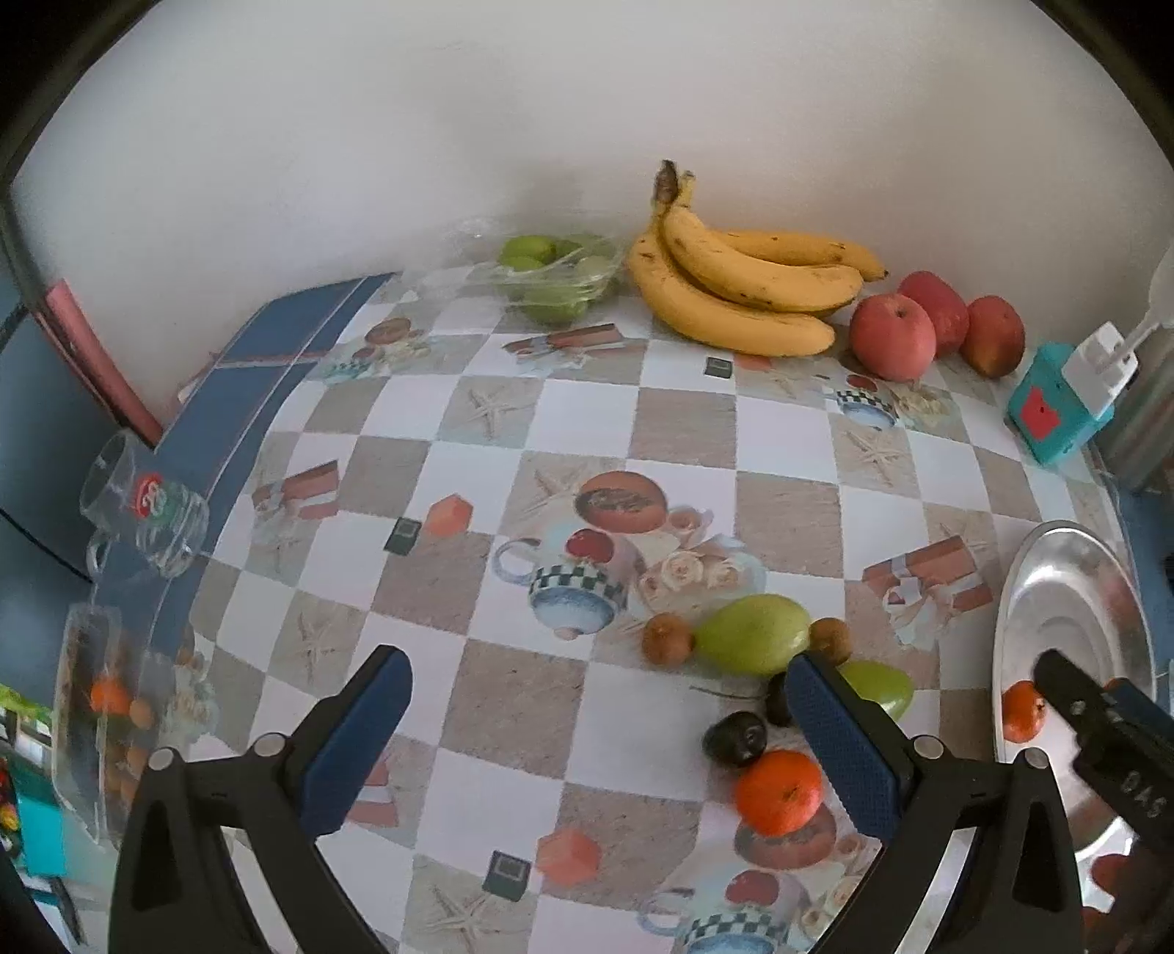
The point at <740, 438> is 0.0 cm above the table.
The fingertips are 9.1 cm off the table.
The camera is 22.2 cm above the table.
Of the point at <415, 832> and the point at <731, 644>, the point at <731, 644> is higher.
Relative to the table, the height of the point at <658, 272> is 4.4 cm.
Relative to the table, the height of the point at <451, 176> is 10.2 cm.
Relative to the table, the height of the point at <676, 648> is 1.8 cm.
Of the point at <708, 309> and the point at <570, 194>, the point at <570, 194> is higher.
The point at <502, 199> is 6.7 cm above the table.
